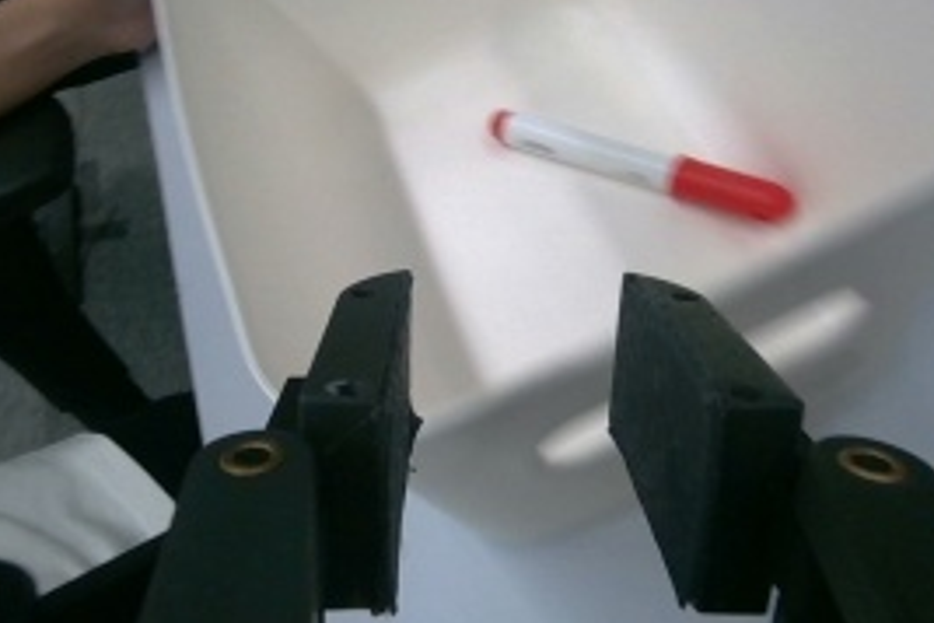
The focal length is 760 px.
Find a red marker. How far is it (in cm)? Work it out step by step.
Location: (694, 180)
Endpoints: (491, 122), (793, 210)
Size in the image = √((793 - 491)² + (210 - 122)²) = 315 px
True size ≈ 13.3 cm
Distance from the camera = focal length × true size / size in the image = 760 × 13.3 / 315 = 32.1 cm
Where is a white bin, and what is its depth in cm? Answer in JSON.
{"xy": [736, 8], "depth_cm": 27.9}
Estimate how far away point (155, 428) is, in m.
0.467
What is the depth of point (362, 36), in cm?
36.9
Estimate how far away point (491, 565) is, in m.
0.272
